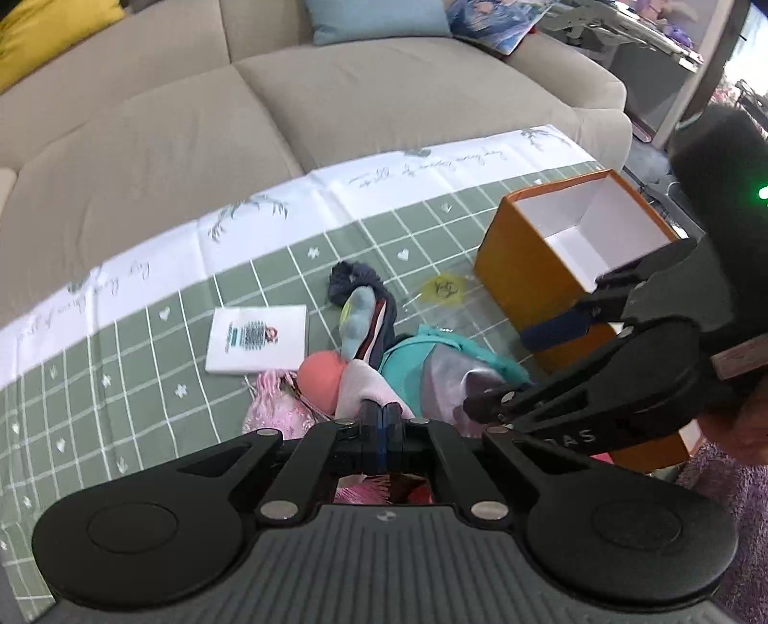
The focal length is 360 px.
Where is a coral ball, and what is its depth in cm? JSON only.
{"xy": [321, 375], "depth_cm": 28.3}
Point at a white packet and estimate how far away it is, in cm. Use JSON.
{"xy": [259, 339], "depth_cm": 32.5}
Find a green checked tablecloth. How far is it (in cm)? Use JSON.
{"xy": [144, 360], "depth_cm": 31.8}
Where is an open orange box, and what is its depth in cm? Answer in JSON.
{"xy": [533, 283], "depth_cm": 31.7}
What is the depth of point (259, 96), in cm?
59.4
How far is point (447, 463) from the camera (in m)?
0.078
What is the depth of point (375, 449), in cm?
10.7
